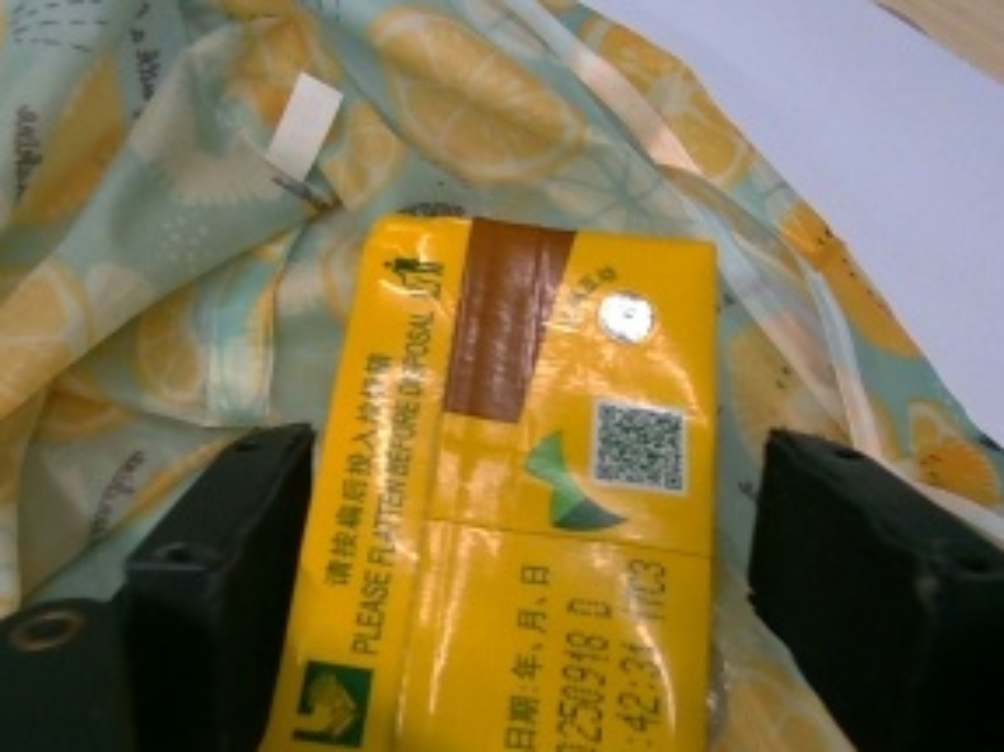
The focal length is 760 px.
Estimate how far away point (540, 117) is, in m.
0.164
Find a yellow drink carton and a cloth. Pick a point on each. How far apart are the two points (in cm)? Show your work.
Yellow drink carton: pixel (495, 680), depth ≈ 6.9 cm
Cloth: pixel (36, 285), depth ≈ 14.3 cm
Difference in the image plane ≈ 9.7 cm
Depth difference = 14.3 - 6.9 = 7.4 cm
Total distance = sqrt(difference in the image plane^2 + depth difference^2) = sqrt(9.7^2 + 7.4^2) = 12.2 cm
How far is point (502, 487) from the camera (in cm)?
7.5
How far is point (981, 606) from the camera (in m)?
0.064
